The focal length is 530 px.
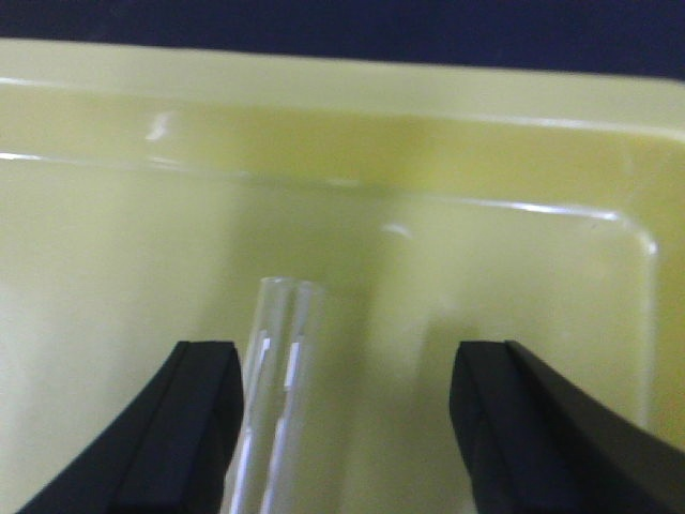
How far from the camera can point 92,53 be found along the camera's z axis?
0.490 ft

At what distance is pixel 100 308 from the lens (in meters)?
0.182

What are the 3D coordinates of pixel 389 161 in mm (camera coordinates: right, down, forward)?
(14, -23, 158)

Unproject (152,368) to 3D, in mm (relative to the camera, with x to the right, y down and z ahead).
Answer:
(-62, 42, 174)

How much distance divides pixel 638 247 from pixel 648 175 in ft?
0.087

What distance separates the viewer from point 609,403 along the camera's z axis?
154 mm

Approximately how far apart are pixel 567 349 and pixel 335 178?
0.290 ft

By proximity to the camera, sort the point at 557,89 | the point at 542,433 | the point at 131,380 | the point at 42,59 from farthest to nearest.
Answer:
the point at 131,380 > the point at 42,59 > the point at 557,89 > the point at 542,433

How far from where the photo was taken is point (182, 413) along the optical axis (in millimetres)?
86

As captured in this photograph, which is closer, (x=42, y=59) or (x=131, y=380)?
(x=42, y=59)

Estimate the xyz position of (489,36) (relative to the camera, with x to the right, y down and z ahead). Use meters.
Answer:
(0.052, -0.072, 0.189)

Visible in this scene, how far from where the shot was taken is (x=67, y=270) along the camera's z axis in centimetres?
18.7

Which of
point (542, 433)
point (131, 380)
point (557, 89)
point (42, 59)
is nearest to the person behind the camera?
point (542, 433)

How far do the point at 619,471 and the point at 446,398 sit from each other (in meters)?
0.095

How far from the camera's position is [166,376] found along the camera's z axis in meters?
0.096

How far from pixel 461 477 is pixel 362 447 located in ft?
0.096

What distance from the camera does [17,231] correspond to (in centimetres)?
19.2

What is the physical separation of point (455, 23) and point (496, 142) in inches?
2.79

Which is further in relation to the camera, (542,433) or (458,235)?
(458,235)

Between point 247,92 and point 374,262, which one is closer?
point 247,92

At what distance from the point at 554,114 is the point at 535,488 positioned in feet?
0.306

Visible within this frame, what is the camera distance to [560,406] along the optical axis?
0.082 meters

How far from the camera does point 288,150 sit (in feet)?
0.525
